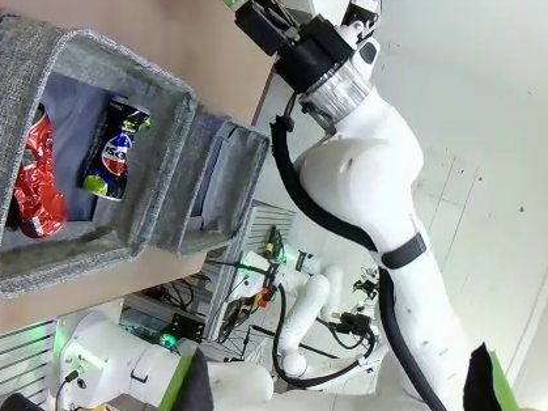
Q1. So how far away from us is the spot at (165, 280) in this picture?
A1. Depth: 86.9 cm.

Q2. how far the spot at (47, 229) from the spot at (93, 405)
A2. ~59.9 cm

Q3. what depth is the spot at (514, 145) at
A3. 339.3 cm from the camera.

